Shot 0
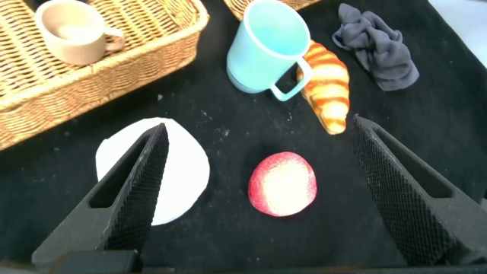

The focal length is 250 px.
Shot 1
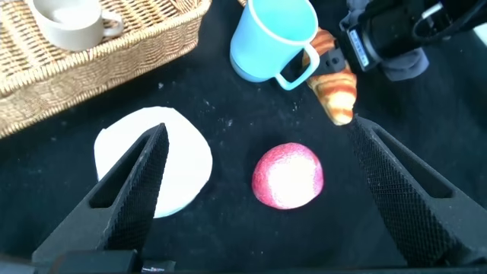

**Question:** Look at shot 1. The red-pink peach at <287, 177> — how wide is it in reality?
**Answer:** 7 cm.

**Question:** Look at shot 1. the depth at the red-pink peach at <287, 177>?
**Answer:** 23 cm.

